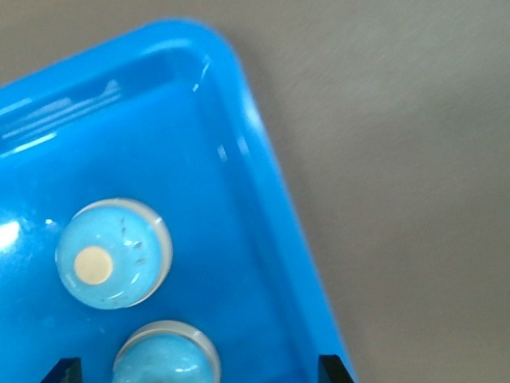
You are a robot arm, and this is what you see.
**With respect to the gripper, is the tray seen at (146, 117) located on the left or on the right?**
Left

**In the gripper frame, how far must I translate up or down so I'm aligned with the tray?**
Up: 0.110 m

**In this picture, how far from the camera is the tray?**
0.240 m

